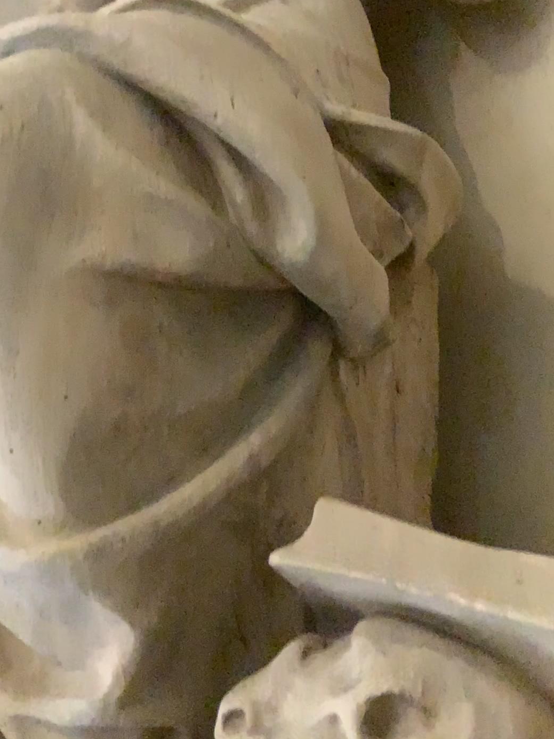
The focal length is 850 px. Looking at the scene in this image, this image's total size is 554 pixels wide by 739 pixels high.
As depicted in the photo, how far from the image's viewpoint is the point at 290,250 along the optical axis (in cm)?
114

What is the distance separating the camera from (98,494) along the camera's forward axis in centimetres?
107

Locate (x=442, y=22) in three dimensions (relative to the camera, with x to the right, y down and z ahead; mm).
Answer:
(437, -917, 2193)

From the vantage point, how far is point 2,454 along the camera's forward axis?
3.43ft

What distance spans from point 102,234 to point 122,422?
0.77ft

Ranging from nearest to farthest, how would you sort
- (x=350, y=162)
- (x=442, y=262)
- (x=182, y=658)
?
1. (x=182, y=658)
2. (x=350, y=162)
3. (x=442, y=262)

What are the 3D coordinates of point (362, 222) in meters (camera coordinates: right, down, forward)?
(0.14, -0.24, 1.37)

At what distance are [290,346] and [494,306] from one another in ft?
2.43

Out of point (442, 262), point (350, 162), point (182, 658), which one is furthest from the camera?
point (442, 262)

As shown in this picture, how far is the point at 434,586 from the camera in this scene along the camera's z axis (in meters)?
0.98

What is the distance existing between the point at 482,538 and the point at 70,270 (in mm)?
1140

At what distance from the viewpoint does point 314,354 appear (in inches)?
51.7

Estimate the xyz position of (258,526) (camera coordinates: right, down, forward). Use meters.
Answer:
(-0.03, 0.24, 1.33)

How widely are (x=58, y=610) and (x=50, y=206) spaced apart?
504 mm

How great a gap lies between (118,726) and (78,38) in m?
0.90

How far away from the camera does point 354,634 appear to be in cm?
105

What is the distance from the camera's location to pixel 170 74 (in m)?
1.06

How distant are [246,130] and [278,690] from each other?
69 centimetres

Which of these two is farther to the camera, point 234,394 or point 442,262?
point 442,262

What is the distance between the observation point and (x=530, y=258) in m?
1.83

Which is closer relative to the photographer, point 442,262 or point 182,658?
point 182,658

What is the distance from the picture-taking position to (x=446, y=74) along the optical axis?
2143mm
